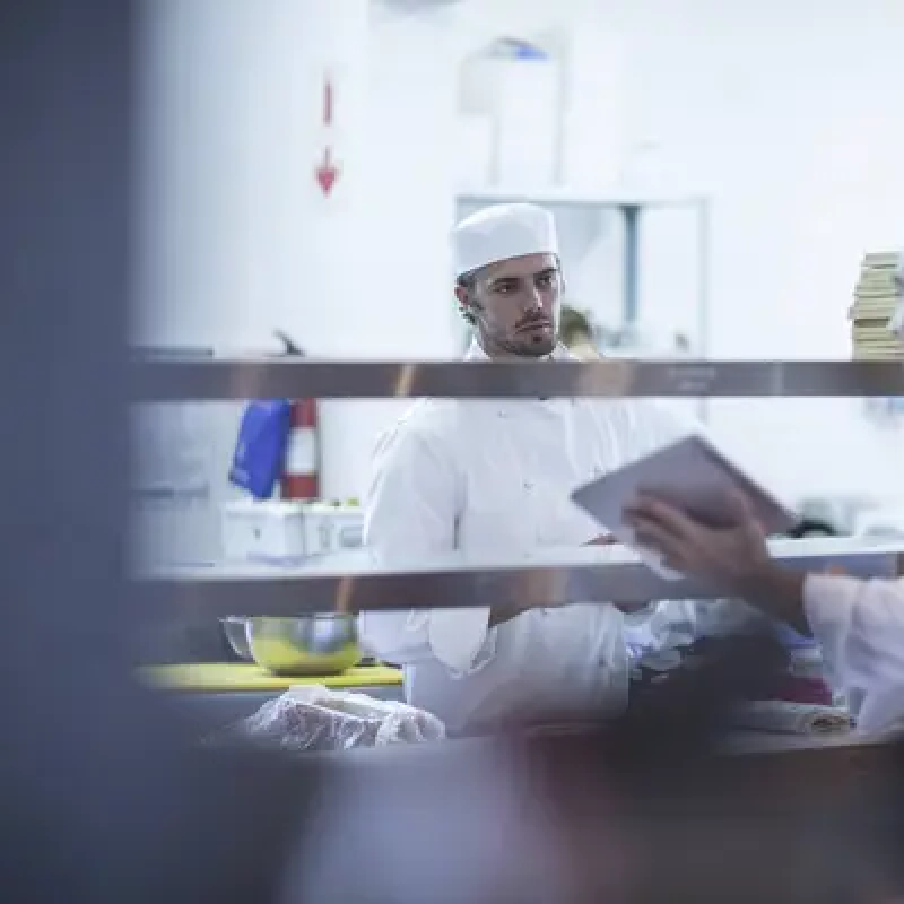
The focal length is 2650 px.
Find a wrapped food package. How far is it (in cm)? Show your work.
Pixel: (333, 722)
Opposite edges: (209, 740), (439, 722)
Span in the image = √((439 − 209)² + (740 − 722)²) = 231 px
Physical span ≈ 34.3 cm
Distance = focal length × physical span / span in the image = 2650 × 34.3 / 231 = 393.5 cm
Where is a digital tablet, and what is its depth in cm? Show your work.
Pixel: (681, 489)
Opposite edges: (575, 491), (794, 516)
Span in the image = √((794 − 575)² + (516 − 491)²) = 220 px
Physical span ≈ 26.4 cm
Distance = focal length × physical span / span in the image = 2650 × 26.4 / 220 = 318.0 cm
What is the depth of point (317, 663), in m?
5.486
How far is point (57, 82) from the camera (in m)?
1.942
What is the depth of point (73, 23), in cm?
195.0
